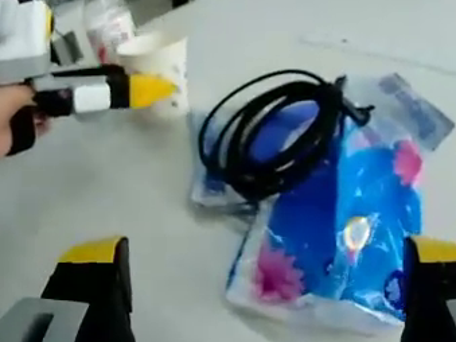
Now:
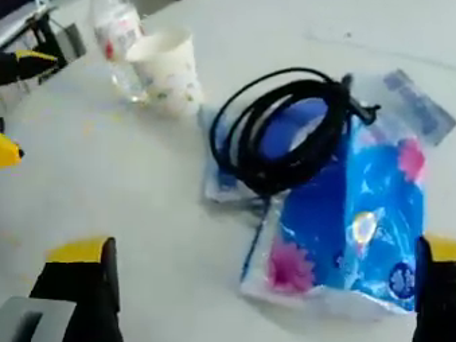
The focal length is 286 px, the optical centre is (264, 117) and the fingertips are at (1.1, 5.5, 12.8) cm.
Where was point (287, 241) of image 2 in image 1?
[274, 248]
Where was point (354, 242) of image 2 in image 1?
[346, 249]
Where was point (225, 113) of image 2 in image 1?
[215, 116]
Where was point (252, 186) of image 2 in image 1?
[240, 190]
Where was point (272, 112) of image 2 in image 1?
[264, 115]
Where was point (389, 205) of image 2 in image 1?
[384, 210]
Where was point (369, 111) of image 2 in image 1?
[362, 111]
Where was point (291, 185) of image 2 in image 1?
[280, 189]
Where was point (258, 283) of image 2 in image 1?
[244, 292]
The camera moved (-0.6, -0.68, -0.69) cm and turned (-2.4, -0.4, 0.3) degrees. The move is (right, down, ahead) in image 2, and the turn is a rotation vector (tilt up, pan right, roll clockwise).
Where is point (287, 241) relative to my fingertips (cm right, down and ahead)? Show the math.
In image 1: (274, 248)
Lens distortion: significant, but it mostly cancels in the depth
Corrected for the turn = (274, 248) rotated by (2.4, 0.4, -0.3) degrees = (276, 234)
Disparity in x = 276 - 287 = -11 px
Pixels from centre = 276 - 264 = 12 px
Depth = (focal length × move right - pixels from centre × move ahead) / disparity = (286 × (-0.6) - 12 × (-0.69)) / (-11) = (-171.6 - (-8.28)) / (-11) = -163.32 / (-11) = 14.8 cm
Right of the camera ≈ 1.3 cm
Down from the camera ≈ 7.0 cm
Offset = (right, down, depth) - fingertips = (1.3, 7.0, 14.8) - (1.1, 5.5, 12.8) = (0.2, 1.5, 2.0) cm
Between the fingers? no
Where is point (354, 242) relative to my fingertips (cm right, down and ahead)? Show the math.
In image 1: (346, 249)
Lens distortion: too large to triangulate
Depth ≈ 12.6 cm
Right of the camera ≈ 4.5 cm
Down from the camera ≈ 6.2 cm
Offset = (right, down, depth) - fingertips = (4.5, 6.2, 12.6) - (1.1, 5.5, 12.8) = (3.4, 0.7, -0.2) cm
Between the fingers? maybe
